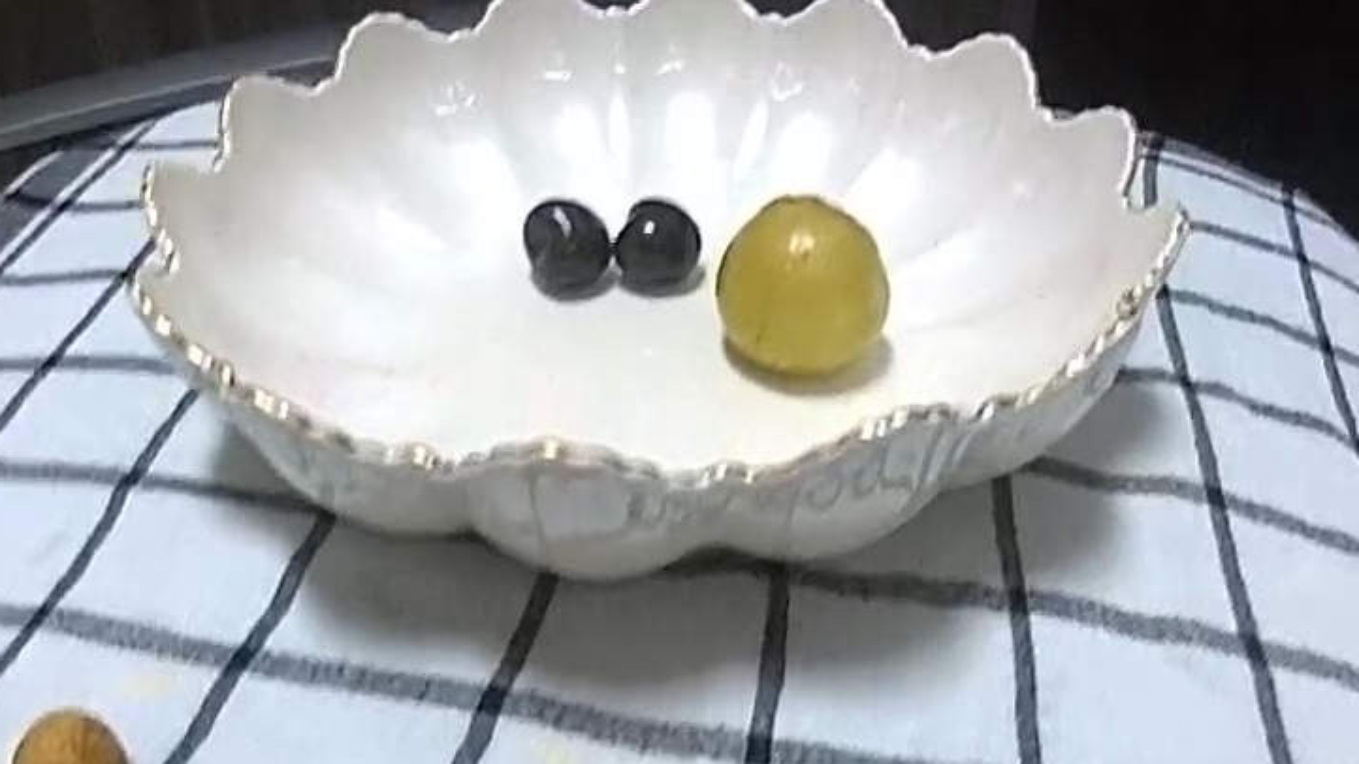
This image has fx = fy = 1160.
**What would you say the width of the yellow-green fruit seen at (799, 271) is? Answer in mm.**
roughly 47 mm

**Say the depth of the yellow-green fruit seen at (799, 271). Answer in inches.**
11.9 in.

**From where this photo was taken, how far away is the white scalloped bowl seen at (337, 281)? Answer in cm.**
Around 35.3 cm.

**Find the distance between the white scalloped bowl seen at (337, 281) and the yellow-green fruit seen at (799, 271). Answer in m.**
About 0.148 m.

